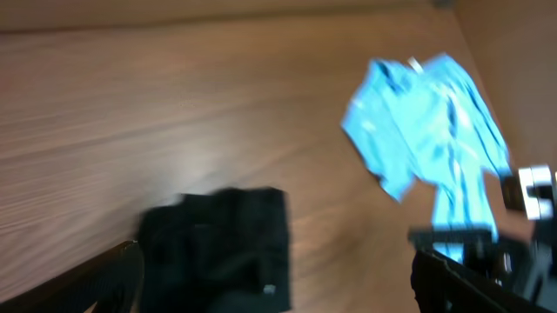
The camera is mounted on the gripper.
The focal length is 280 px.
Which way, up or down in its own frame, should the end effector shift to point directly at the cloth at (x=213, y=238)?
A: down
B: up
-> A: down
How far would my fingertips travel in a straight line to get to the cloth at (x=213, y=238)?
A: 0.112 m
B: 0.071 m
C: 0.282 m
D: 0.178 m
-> C: 0.282 m
